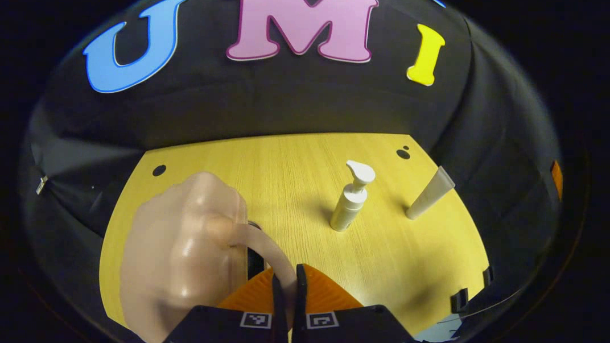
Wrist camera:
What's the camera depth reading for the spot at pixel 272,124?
That's 0.561 m.

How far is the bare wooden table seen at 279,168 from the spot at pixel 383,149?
Roughly 0.373 m.

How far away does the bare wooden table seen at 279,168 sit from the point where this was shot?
The bare wooden table seen at 279,168 sits about 0.511 m away.

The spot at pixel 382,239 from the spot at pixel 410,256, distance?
My estimate is 0.090 m.

